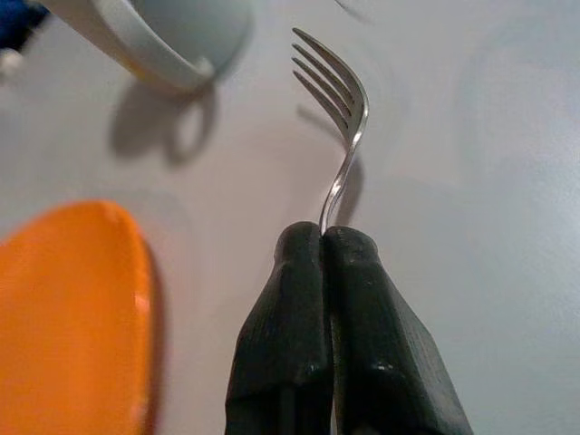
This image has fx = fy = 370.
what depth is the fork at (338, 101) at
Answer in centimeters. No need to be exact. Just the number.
13
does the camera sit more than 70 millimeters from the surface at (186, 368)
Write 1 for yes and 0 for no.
1
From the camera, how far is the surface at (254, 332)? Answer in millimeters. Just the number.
65
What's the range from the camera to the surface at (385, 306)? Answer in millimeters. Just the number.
69
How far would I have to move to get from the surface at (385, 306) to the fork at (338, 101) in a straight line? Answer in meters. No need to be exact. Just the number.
0.09
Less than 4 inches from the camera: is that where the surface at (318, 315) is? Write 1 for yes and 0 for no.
1
